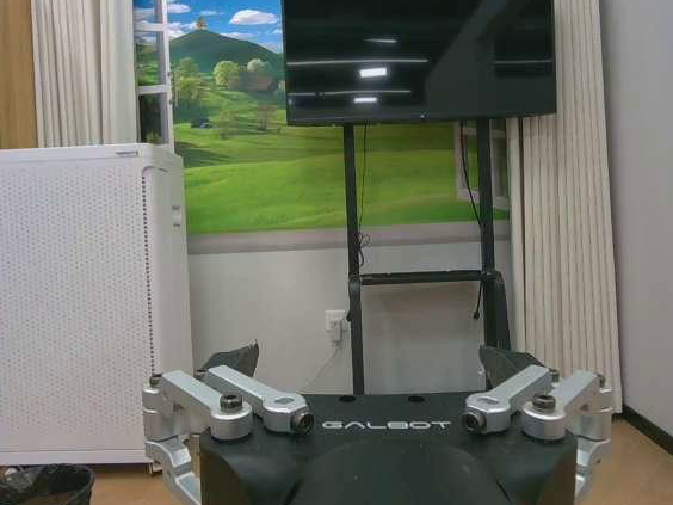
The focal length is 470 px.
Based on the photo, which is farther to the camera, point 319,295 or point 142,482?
point 319,295

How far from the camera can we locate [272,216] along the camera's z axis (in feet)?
6.392

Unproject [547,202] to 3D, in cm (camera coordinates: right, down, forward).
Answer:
(78.8, -18.8, 171.9)

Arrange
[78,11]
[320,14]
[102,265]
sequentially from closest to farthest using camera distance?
1. [102,265]
2. [320,14]
3. [78,11]

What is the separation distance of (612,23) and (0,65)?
2.210m

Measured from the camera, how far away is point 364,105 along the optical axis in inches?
64.76

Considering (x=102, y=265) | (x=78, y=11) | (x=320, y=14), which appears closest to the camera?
(x=102, y=265)

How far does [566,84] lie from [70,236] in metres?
1.794

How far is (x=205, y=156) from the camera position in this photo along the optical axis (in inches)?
77.03

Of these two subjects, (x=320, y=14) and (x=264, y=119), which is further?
(x=264, y=119)

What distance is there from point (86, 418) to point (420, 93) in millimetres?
1547

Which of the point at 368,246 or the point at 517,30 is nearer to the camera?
the point at 517,30

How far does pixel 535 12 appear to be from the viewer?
160.4 cm

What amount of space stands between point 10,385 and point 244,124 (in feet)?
4.057

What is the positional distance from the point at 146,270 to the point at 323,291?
73.6cm

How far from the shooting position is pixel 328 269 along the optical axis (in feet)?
6.371

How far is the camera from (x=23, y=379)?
1.501 meters

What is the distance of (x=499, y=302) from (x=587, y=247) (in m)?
0.412

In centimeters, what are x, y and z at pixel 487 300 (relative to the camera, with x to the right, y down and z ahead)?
(58.2, 18.5, 178.8)

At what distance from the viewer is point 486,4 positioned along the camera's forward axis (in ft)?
5.280

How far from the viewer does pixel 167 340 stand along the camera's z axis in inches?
60.13

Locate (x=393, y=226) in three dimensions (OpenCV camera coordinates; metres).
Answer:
(0.233, -0.108, 1.913)

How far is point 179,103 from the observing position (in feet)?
6.409
